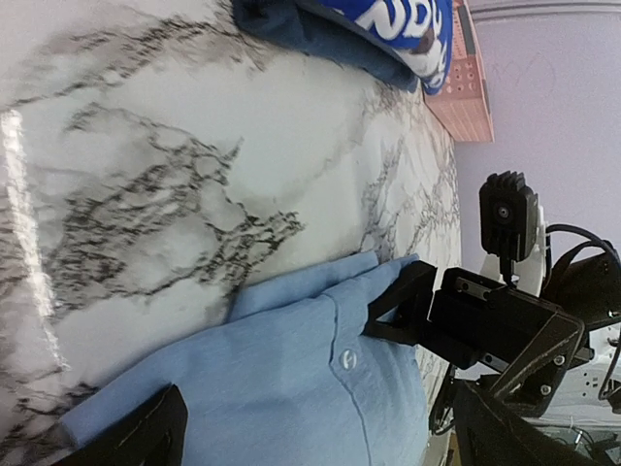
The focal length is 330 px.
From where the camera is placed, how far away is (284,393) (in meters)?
0.141

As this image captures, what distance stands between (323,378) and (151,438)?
11.2 cm

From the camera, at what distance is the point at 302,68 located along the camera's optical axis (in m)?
0.167

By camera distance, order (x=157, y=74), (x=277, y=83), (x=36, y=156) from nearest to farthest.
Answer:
1. (x=36, y=156)
2. (x=157, y=74)
3. (x=277, y=83)

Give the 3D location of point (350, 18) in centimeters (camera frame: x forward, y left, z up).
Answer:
(12.4, -1.5, 9.9)

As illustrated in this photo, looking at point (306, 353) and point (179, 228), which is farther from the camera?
point (306, 353)

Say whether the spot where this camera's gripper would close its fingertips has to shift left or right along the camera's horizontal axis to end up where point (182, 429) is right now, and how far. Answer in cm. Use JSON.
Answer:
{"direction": "left", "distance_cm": 4.6}

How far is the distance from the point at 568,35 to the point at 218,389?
2.725ft

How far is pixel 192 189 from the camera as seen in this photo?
11.1 centimetres

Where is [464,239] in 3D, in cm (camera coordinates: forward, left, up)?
(68.1, -33.0, 0.1)

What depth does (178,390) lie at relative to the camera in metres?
0.091

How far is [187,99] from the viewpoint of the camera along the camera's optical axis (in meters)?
0.107

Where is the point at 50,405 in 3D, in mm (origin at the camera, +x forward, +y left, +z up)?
(64, 76, -47)

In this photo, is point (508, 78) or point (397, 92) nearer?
point (397, 92)

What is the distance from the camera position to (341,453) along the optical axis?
160mm

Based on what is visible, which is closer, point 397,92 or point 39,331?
point 39,331

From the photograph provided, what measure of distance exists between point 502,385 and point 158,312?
0.153 meters

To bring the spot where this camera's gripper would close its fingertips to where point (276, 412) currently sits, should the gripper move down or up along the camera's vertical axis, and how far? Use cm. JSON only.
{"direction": "down", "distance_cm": 2.5}

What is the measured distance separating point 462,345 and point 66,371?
9.39 inches

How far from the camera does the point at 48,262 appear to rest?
68 millimetres

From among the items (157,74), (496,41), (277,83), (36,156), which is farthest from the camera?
(496,41)

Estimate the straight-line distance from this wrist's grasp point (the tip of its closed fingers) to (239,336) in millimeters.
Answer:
44

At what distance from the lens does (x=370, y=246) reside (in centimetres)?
24.1

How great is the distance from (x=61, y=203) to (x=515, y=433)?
13.2cm

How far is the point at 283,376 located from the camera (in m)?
0.139

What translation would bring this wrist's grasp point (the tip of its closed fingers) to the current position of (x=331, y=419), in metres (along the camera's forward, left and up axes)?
(0.071, -0.007, -0.048)

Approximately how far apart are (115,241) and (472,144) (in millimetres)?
716
